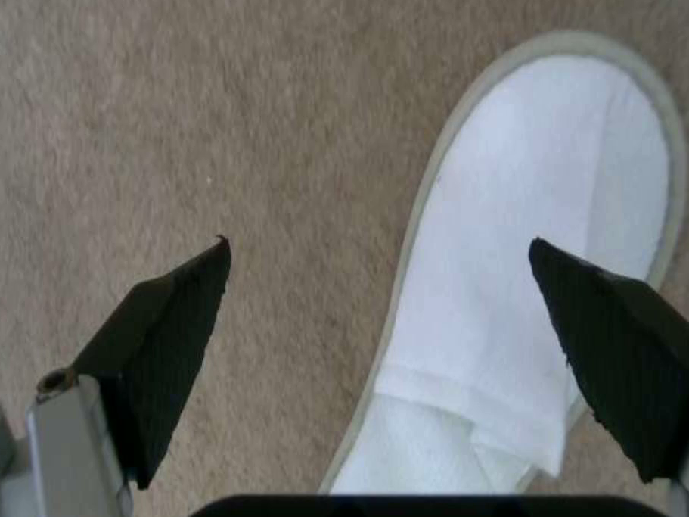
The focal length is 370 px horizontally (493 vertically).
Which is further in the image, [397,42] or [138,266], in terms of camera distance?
[138,266]

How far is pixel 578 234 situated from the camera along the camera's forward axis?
0.162 metres

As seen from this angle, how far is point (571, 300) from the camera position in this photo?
0.332 feet

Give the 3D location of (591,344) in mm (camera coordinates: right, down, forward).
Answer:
(65, 17, 94)

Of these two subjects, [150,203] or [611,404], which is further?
[150,203]

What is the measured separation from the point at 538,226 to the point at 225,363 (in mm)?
199

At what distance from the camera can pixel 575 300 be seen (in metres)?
0.100

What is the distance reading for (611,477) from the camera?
0.175m

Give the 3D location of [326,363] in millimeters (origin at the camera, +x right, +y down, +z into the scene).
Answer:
(-11, 48, 221)

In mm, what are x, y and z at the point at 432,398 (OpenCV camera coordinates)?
(44, 53, 184)

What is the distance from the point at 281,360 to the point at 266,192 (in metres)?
0.080

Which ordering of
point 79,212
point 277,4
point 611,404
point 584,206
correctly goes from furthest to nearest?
1. point 79,212
2. point 277,4
3. point 584,206
4. point 611,404

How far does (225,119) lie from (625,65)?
21.3cm

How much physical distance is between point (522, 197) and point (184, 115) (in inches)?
8.13

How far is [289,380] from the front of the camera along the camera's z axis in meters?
0.231

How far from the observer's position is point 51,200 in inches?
11.34

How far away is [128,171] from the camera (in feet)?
0.847

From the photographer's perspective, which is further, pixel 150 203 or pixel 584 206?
pixel 150 203

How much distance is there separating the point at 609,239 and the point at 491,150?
61 millimetres

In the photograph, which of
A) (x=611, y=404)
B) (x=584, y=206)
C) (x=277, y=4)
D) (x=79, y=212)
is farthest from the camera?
(x=79, y=212)

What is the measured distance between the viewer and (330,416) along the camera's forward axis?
0.224 m

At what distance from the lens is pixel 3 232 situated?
31.1 cm

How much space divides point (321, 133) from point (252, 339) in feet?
0.357
